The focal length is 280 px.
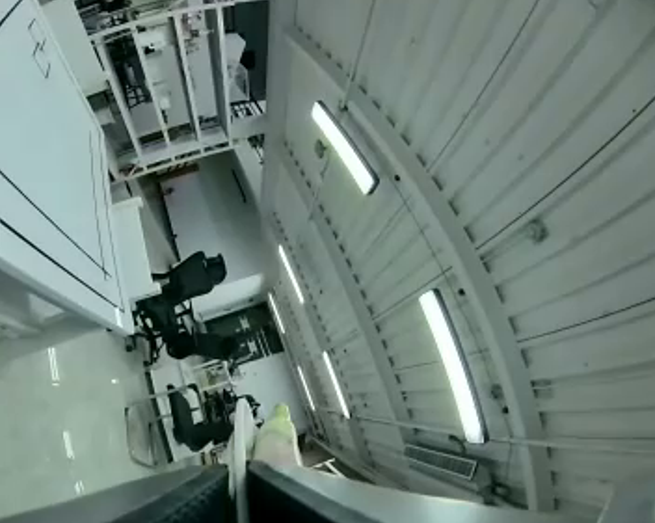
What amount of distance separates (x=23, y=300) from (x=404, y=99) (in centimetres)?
287.7

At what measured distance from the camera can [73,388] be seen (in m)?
1.011

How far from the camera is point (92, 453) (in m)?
0.917

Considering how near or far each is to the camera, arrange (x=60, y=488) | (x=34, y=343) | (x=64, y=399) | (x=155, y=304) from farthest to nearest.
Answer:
(x=155, y=304) > (x=64, y=399) > (x=60, y=488) > (x=34, y=343)

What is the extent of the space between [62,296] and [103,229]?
33.4cm

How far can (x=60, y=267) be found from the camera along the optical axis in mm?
297

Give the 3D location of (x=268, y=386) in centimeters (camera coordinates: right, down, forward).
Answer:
(-67.9, 155.8, 326.5)

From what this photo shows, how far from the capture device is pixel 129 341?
6.680ft

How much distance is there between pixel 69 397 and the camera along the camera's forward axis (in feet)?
3.113

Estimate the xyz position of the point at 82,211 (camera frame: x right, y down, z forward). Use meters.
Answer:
(-0.484, -0.134, 0.446)

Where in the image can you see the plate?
[235, 499]

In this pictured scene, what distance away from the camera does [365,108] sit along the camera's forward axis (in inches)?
108.52

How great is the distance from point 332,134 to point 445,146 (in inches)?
44.14

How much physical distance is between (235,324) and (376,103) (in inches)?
113.69

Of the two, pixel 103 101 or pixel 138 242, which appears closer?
pixel 138 242

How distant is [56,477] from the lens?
1.959ft

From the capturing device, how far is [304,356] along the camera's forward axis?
3688mm

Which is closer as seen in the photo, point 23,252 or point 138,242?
point 23,252
